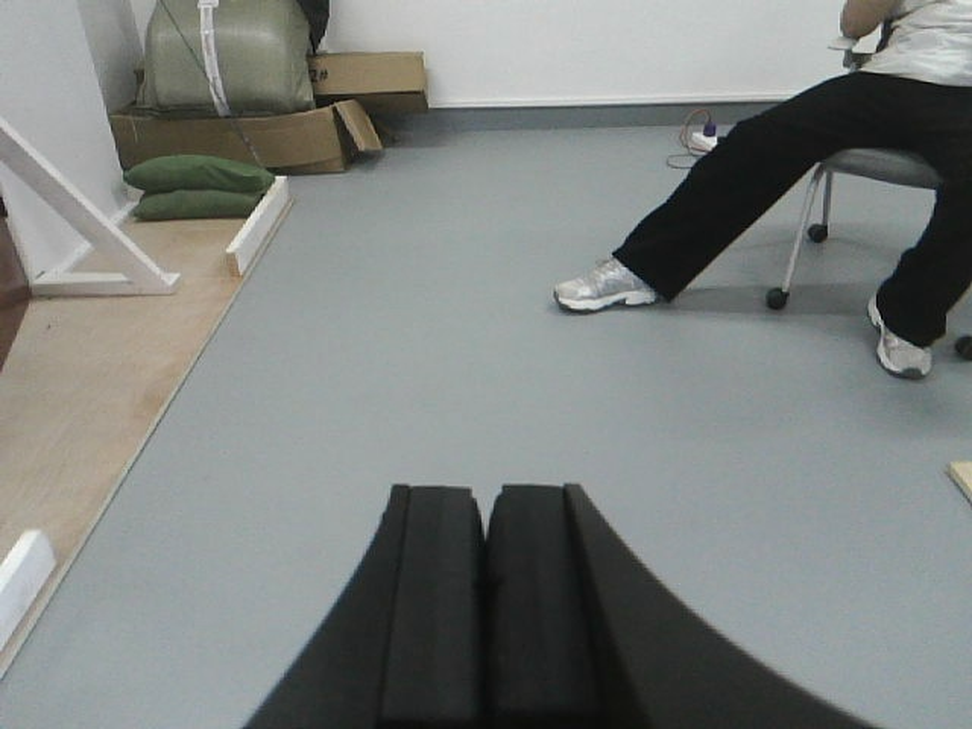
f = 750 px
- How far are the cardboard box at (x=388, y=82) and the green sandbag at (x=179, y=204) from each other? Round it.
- 101cm
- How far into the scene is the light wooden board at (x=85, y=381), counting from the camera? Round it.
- 176cm
